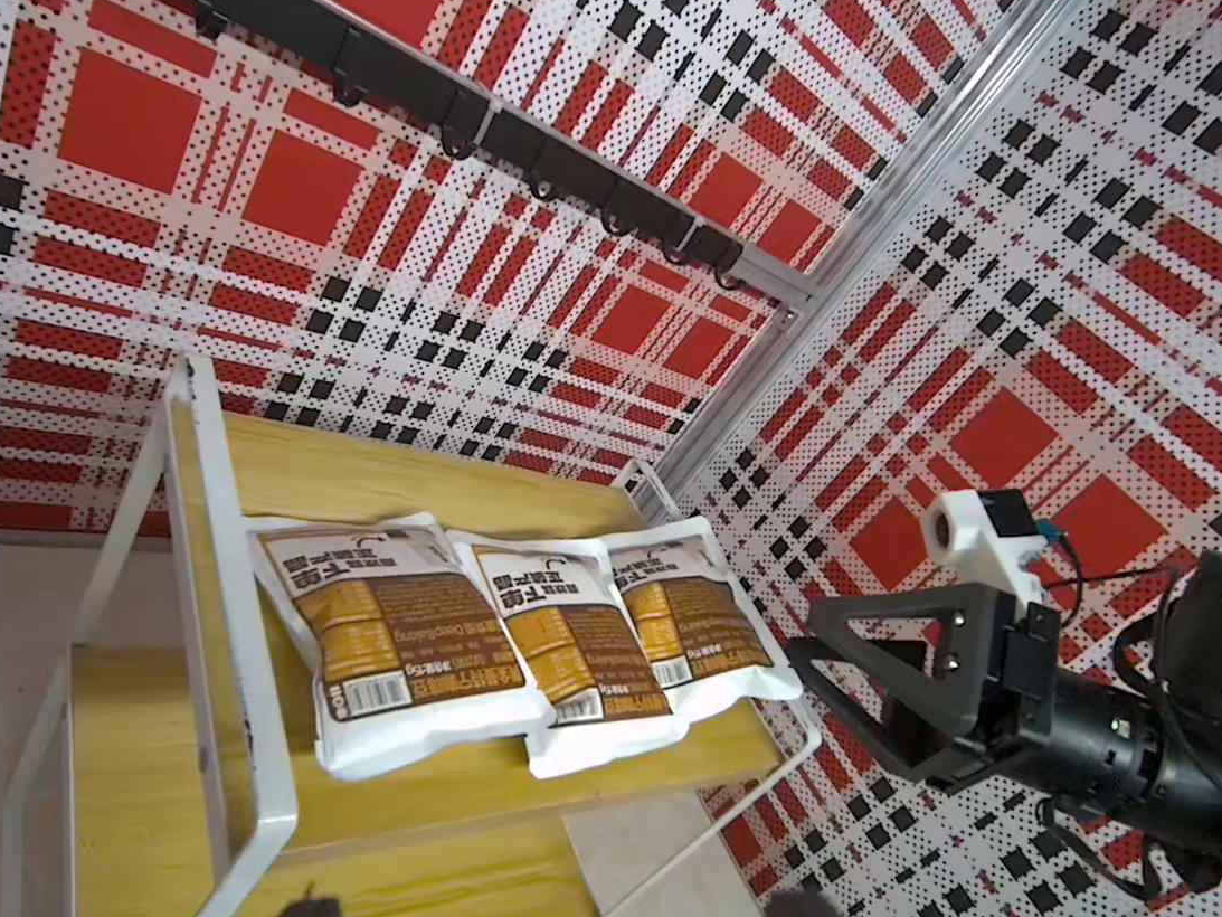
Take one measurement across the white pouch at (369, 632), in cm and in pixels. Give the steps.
Real size ≈ 7.3 cm
Edges: (301, 655), (484, 594)
Apparent size = √((484 - 301)² + (655 - 594)²) = 193 px
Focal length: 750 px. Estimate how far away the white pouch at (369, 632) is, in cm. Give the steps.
Distance = focal length × real size / apparent size = 750 × 7.3 / 193 = 28.4 cm
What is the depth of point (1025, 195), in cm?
73.3
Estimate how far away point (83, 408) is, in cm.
61.8
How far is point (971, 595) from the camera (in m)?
0.350
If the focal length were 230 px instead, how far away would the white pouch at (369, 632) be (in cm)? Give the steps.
Distance = focal length × real size / apparent size = 230 × 7.3 / 193 = 8.7 cm
